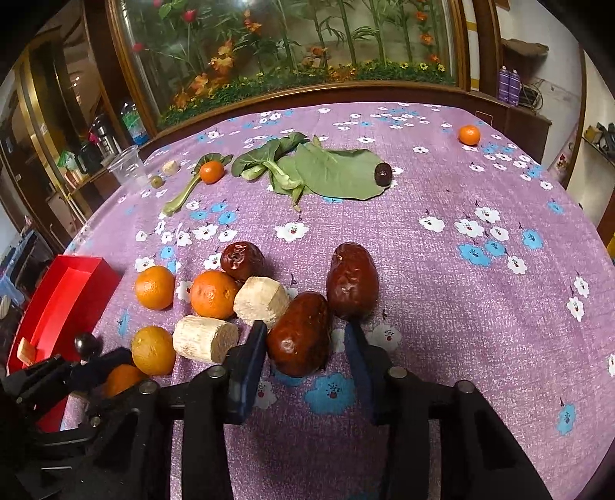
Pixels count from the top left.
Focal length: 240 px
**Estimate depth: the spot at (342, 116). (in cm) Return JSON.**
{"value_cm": 38.7}

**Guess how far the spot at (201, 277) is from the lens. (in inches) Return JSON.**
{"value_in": 5.4}

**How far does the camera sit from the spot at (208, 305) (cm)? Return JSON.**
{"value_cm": 12.9}

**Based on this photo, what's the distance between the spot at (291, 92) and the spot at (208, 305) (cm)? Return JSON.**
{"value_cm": 115.7}

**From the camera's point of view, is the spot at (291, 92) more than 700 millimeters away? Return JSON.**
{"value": true}

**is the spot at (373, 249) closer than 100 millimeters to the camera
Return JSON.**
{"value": false}

